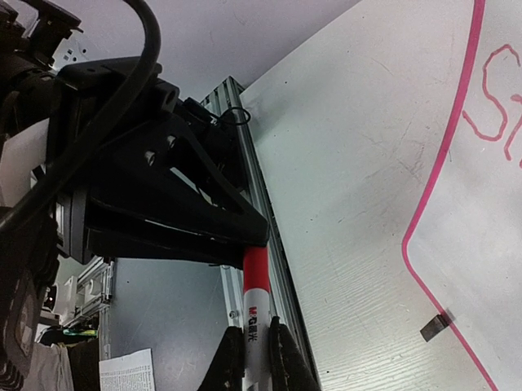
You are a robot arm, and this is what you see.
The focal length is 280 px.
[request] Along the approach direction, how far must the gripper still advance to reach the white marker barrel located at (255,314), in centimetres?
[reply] 0.7 centimetres
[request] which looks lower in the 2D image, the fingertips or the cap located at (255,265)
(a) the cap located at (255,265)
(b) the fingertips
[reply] b
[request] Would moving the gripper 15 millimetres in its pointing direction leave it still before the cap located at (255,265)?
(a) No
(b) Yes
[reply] b
